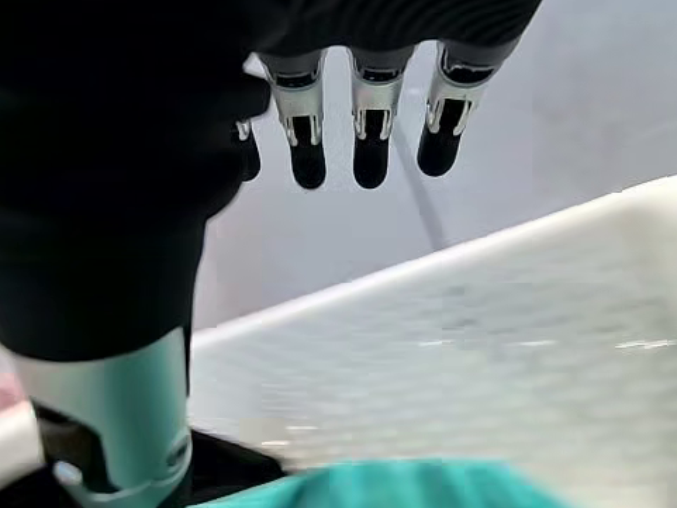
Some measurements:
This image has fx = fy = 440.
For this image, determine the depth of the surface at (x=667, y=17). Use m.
~0.414 meters

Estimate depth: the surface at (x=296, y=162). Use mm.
~180 millimeters

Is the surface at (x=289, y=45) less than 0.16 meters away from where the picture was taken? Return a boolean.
true

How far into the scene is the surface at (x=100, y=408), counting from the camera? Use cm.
~6.4 centimeters

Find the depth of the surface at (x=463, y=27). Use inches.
~3.8 inches

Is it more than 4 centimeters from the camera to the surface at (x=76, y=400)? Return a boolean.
true

